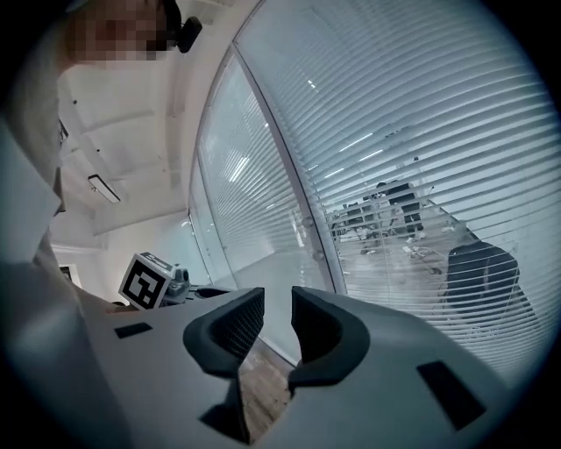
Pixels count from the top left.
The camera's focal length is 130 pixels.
Input: Please tell me the depth of the spot at 202,242 as seen from the camera. I need it in centimeters.
Output: 237.7 centimetres
Input: quick q: the spot at 173,229 under 100 centimetres from the cam? Answer yes or no.
Output: no
Input: Of the spot at 348,111 and the spot at 159,188, which lies nearer to the camera?
Output: the spot at 348,111
Input: Which lies at the greater depth: the spot at 303,169 or the spot at 375,217?
Output: the spot at 303,169
Input: Tell me how far it is between the spot at 159,188 and the spot at 348,111. I need it in centimeters.
Output: 468.6 centimetres
Input: So how far away from us is the spot at 245,245 in this picture, in centimeters?
Output: 83.7 centimetres
Input: What's the distance between the spot at 375,217 and the spot at 173,229, in centimeters?
Output: 462.9 centimetres
